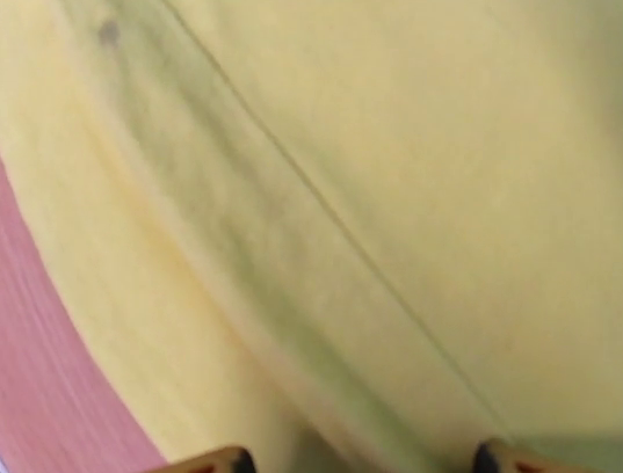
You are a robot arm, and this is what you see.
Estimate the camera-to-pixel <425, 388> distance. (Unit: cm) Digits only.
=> 9.5
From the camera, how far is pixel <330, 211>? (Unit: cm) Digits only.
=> 10.0
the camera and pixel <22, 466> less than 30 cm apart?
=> yep
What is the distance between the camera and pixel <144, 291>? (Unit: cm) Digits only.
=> 11.3
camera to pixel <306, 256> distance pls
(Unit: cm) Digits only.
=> 10.1
